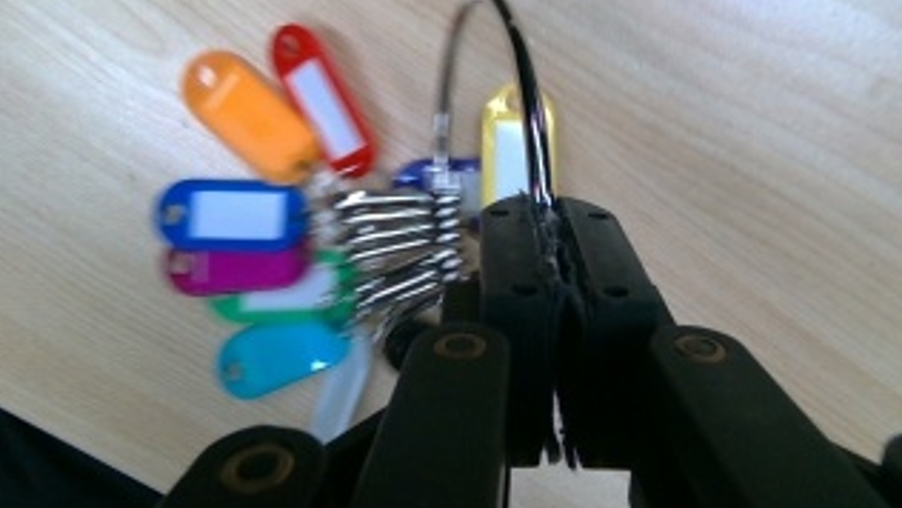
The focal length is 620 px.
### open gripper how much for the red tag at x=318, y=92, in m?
~0.013 m

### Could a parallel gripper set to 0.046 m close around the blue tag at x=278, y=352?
yes

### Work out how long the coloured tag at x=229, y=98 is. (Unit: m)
~0.046 m

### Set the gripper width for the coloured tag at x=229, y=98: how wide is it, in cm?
~2.0 cm

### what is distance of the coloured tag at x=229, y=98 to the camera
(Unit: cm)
~17.5 cm

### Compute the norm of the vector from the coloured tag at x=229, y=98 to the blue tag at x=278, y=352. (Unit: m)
~0.078 m

